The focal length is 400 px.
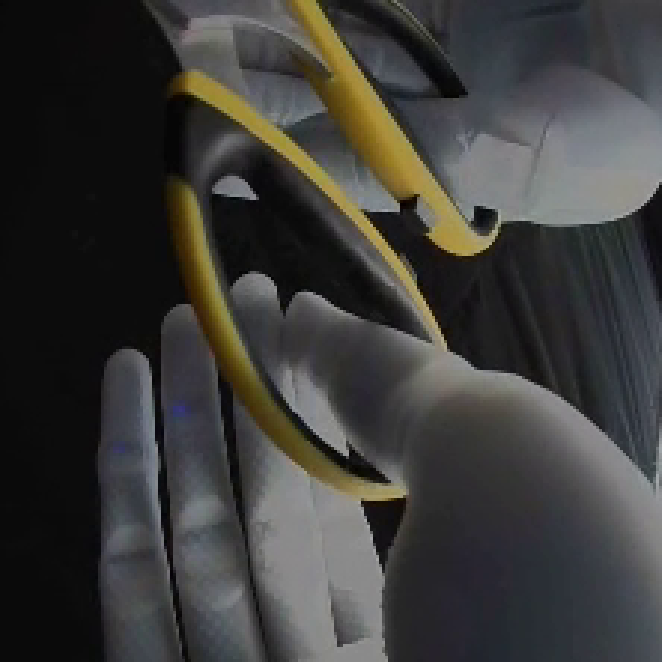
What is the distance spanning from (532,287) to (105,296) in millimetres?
835

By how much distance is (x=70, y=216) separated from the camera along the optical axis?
1.184 ft

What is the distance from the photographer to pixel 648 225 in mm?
1972

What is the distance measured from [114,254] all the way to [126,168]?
8.0 centimetres

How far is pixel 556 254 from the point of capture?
0.975 metres

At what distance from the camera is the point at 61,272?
0.346 meters

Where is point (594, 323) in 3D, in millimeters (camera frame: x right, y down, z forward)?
(828, -55, 1103)

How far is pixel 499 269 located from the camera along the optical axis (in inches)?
30.46

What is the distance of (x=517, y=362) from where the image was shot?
76.5 cm

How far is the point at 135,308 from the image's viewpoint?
380mm

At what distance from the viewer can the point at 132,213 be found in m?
0.397

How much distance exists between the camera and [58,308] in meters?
0.339

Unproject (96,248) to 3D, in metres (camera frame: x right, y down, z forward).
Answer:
(-0.229, -0.073, 0.370)

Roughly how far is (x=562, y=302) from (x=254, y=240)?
84.4 centimetres

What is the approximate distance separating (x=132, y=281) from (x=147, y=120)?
0.508 ft

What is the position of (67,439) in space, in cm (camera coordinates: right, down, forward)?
(-23.8, 6.3, 31.8)
